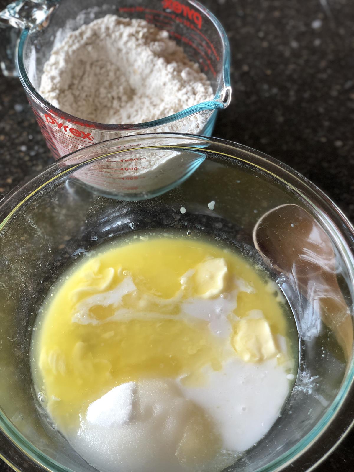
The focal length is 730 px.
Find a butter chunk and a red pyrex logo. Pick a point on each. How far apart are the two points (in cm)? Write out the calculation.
Butter chunk: at (254, 340), depth ≈ 47.4 cm
Red pyrex logo: at (68, 129), depth ≈ 46.9 cm
Gap in the image plane ≈ 18.2 cm
Depth gap = 47.4 - 46.9 = 0.5 cm
Distance = sqrt(gap in the image plane^2 + depth gap^2) = sqrt(18.2^2 + 0.5^2) = 18.2 cm
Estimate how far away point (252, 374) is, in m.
0.466
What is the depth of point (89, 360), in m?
0.470
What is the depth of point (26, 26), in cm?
50.2
